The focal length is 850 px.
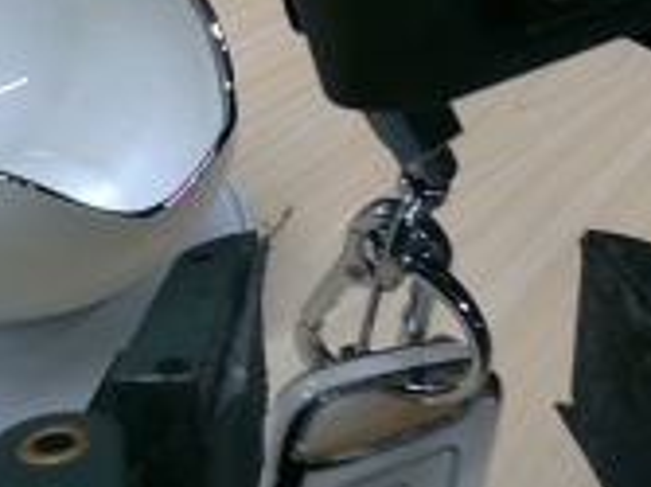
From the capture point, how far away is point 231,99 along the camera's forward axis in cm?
25.5

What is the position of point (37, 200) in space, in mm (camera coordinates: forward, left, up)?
(195, 65, 10)

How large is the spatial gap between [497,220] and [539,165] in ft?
0.17

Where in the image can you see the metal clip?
[399,270]

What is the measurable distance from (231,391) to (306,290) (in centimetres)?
22.3

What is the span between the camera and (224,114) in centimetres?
25.2

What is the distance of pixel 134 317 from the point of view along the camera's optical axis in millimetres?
264

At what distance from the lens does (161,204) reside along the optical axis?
0.719 ft

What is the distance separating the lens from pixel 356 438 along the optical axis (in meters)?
0.10

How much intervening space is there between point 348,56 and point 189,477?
0.136 feet

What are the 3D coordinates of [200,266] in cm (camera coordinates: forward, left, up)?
(9.5, 1.4, -0.3)

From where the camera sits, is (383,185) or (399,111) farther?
(383,185)

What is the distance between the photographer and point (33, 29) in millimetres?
280

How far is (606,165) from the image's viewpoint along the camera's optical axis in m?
0.40

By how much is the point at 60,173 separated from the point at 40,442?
223 millimetres

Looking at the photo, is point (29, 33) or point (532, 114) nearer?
point (29, 33)

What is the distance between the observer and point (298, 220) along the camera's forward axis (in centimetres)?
33.2
